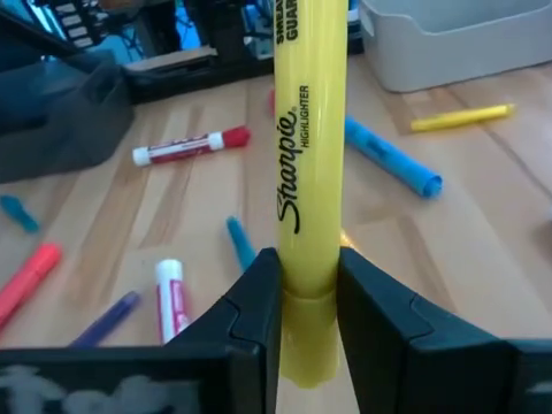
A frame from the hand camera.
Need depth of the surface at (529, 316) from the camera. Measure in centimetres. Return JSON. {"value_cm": 19.5}
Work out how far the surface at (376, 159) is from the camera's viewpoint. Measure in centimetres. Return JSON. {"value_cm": 30.5}
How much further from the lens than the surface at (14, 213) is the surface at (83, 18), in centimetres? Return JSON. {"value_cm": 107.6}
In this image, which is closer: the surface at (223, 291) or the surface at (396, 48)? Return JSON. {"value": "surface at (223, 291)"}
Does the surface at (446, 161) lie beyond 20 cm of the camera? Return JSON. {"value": true}
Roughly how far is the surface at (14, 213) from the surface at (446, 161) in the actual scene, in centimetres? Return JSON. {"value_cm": 39.8}
